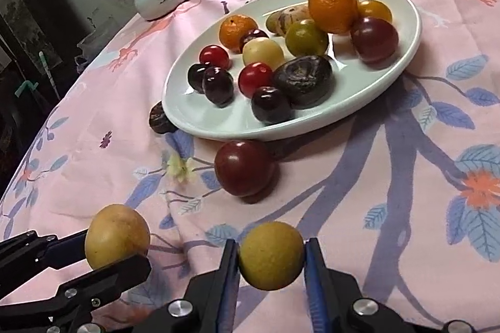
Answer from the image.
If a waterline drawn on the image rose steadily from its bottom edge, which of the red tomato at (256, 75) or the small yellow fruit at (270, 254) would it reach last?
the red tomato
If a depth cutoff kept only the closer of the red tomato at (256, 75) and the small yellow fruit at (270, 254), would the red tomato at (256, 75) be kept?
no
